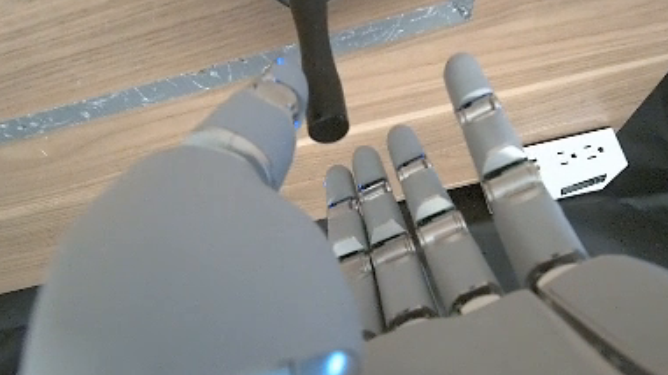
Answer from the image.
farther from camera: the surface at (609,148) than the surface at (74,123)?
yes
Measured from the camera, is the surface at (383,102) farther than the surface at (490,20)?
yes
Estimate depth: the surface at (495,39). Report lengths in centimetres. Round it. Say it as you would aloud.
thirty centimetres
What's the distance to the surface at (365,30) from the camera position, in centimetres? Round it. Say it as you would aloud.
twenty-eight centimetres
